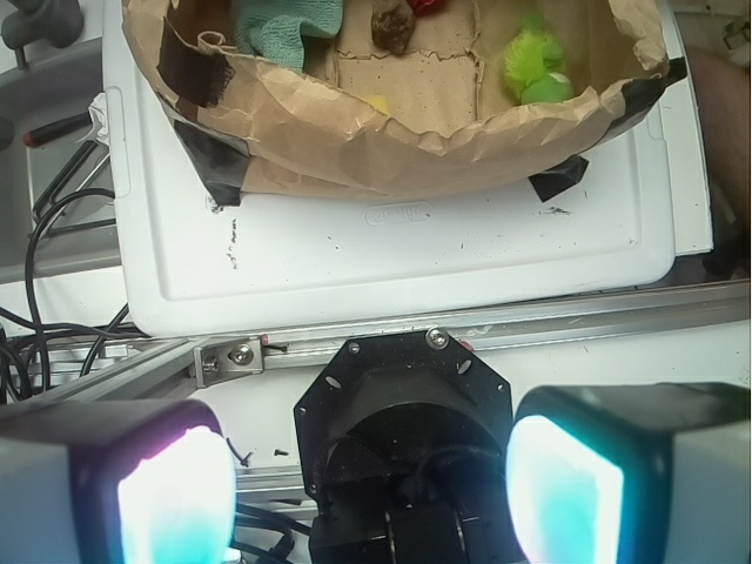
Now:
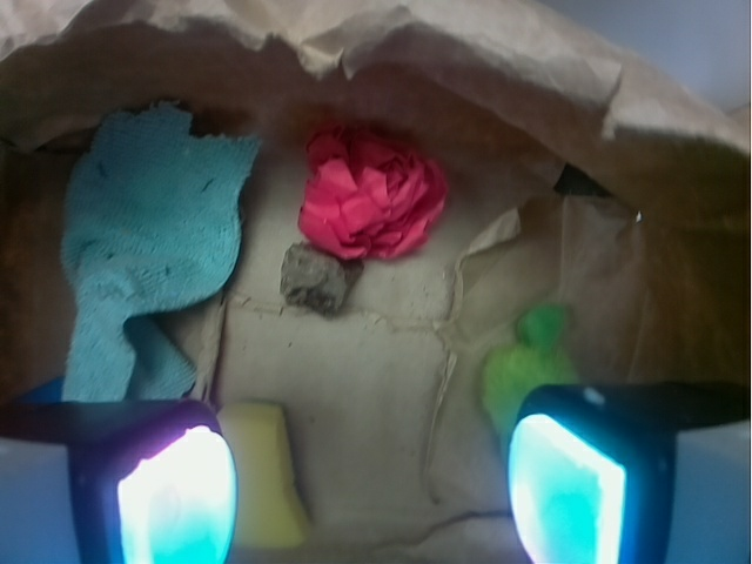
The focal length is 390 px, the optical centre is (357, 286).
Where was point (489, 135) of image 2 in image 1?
out of view
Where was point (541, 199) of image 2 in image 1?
out of view
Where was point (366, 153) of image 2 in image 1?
out of view
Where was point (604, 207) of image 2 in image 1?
out of view
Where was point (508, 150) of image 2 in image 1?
out of view
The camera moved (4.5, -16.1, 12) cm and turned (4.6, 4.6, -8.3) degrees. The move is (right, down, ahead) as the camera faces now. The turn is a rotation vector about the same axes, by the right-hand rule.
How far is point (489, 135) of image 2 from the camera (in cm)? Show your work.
Same point in image 1: out of view, so can't triangulate
Depth by eye ≈ 17.0 cm
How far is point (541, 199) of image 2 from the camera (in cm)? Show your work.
Same point in image 1: out of view, so can't triangulate
Depth by eye ≈ 17.4 cm
